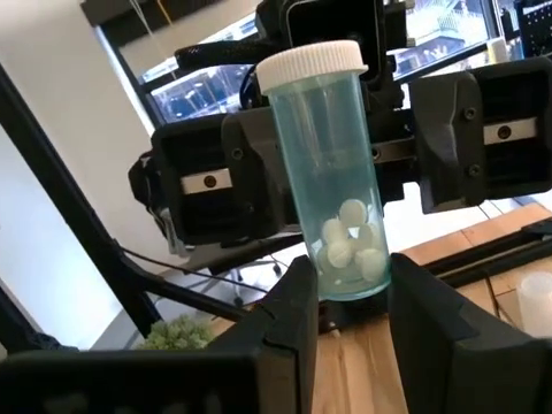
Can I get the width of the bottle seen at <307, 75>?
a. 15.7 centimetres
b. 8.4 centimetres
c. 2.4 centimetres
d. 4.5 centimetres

c.

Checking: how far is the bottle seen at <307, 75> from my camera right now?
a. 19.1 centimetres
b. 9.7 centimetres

b.

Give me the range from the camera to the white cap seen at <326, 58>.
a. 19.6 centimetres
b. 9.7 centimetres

b.

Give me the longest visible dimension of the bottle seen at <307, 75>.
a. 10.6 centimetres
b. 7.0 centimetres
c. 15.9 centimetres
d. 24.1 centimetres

b.

